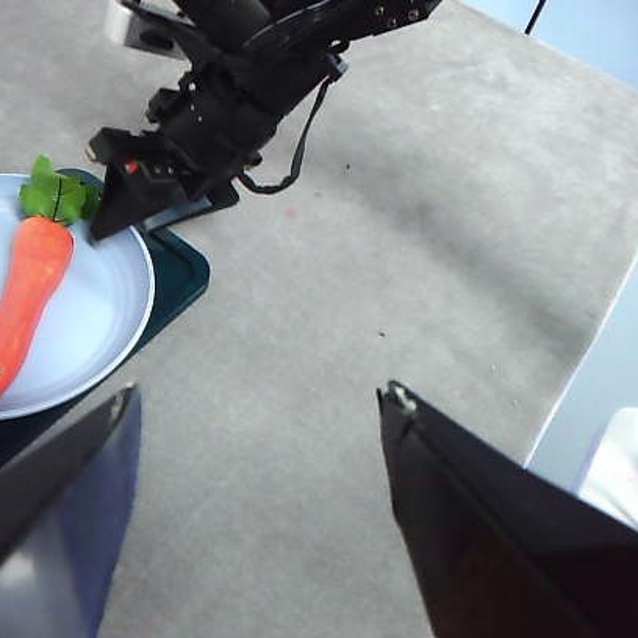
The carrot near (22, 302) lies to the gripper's left.
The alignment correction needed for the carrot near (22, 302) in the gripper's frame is 6.3 inches left and 4.7 inches down.
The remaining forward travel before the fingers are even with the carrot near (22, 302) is 12.6 inches.
